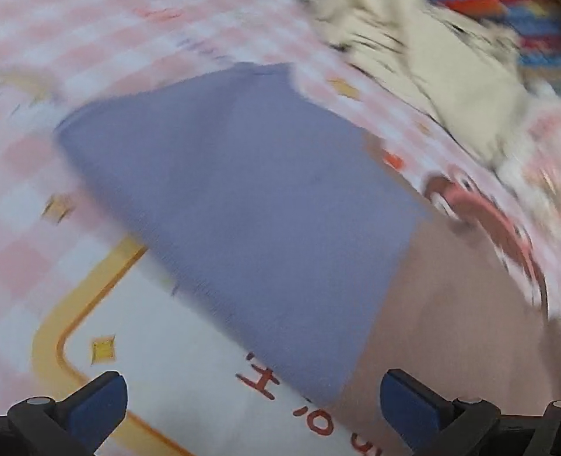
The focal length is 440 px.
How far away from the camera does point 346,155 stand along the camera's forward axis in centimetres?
34.2

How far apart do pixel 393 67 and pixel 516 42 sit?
20.9 centimetres

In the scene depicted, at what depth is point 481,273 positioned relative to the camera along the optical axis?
347 mm

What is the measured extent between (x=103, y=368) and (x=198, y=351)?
0.05 meters

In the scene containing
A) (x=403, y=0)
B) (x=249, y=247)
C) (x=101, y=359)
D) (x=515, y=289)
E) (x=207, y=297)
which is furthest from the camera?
(x=403, y=0)

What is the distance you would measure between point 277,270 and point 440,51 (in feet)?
1.35

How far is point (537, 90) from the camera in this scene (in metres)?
0.49

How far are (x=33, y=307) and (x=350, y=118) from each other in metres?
0.33

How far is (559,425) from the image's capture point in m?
0.07

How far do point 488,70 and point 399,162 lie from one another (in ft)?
0.78

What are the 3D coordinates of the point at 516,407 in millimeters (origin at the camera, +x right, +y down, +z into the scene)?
(184, 132, 279)

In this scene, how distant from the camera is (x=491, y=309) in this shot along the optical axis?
1.076 feet

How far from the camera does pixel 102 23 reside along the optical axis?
33.0 centimetres

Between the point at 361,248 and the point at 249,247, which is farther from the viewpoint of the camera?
the point at 361,248

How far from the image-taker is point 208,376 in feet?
0.66

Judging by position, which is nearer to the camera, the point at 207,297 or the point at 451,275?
the point at 207,297

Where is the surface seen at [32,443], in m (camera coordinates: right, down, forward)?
(-0.048, 0.041, 0.067)

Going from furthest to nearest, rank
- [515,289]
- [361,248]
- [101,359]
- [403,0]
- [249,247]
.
[403,0]
[515,289]
[361,248]
[249,247]
[101,359]

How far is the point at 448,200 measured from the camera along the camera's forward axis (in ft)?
1.35

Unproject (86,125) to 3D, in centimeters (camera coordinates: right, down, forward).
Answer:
(-9.8, -5.4, 20.3)

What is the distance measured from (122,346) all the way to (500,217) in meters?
0.42

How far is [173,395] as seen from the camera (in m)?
0.19

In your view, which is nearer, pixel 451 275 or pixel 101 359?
pixel 101 359
